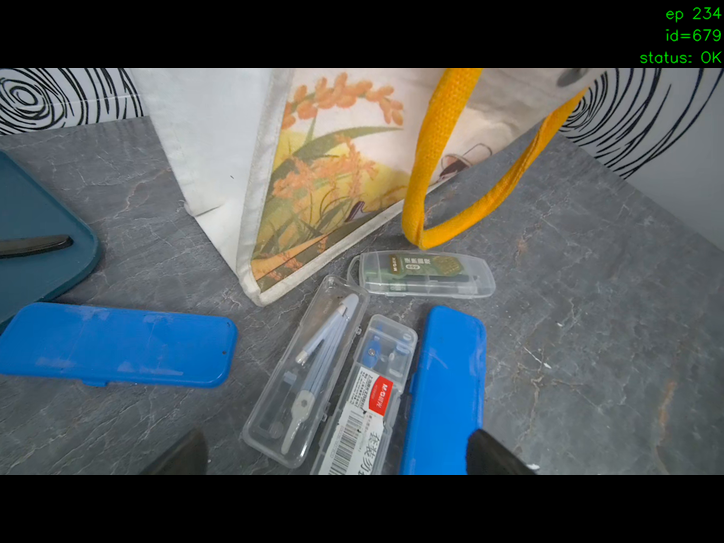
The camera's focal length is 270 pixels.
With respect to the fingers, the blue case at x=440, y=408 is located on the right.
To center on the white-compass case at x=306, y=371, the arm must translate left.
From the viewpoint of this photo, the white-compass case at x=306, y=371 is 0.204 m away.
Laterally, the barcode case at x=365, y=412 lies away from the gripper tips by 0.019 m right.
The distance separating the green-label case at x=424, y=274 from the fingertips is 0.187 m.
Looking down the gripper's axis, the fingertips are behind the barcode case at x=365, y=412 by 0.068 m.
